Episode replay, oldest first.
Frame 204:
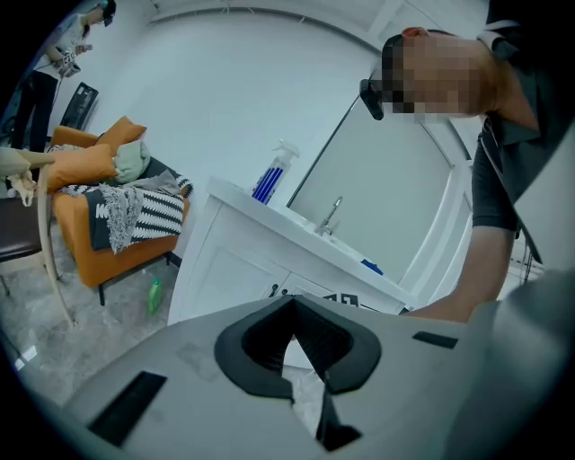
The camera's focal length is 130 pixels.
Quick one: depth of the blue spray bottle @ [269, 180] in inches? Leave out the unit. 16.0
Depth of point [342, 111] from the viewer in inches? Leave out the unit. 29.8
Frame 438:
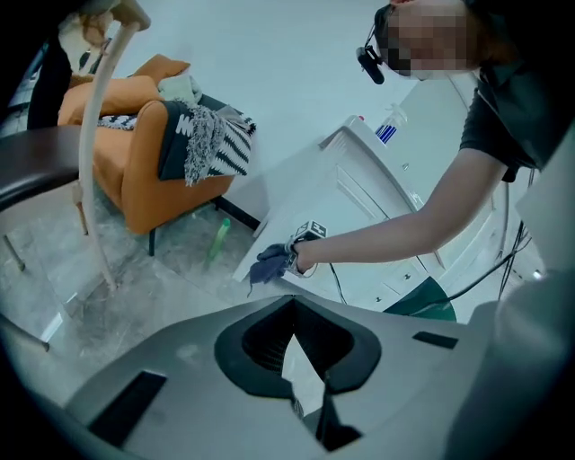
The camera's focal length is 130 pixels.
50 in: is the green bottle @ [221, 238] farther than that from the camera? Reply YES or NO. NO
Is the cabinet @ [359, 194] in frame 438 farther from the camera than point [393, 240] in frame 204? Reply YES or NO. NO
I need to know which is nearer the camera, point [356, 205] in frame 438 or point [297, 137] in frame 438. point [356, 205] in frame 438
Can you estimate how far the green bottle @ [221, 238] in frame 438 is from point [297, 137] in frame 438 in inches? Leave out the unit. 28.3
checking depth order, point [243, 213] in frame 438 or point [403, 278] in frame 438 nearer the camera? point [403, 278] in frame 438
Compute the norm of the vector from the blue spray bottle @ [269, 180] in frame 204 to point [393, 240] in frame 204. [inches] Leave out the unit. 52.6
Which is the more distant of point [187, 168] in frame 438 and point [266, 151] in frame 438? point [266, 151] in frame 438
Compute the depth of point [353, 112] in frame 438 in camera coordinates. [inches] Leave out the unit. 25.2
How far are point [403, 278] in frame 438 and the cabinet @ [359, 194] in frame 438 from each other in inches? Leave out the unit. 23.5
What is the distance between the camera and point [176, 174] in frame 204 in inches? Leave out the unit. 27.9
